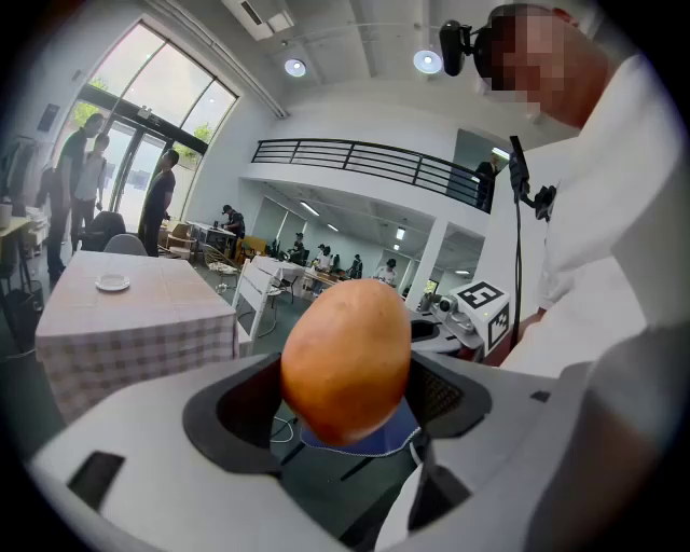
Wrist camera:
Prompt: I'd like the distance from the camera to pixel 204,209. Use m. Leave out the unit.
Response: 3.42

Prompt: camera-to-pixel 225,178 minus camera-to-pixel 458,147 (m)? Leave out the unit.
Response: 0.83

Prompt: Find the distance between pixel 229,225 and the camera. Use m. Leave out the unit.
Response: 3.83

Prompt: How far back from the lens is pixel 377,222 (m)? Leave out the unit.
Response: 4.85

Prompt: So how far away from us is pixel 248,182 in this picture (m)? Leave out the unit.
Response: 4.31

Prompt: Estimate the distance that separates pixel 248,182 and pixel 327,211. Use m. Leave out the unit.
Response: 2.78

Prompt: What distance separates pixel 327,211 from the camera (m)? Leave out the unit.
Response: 5.48

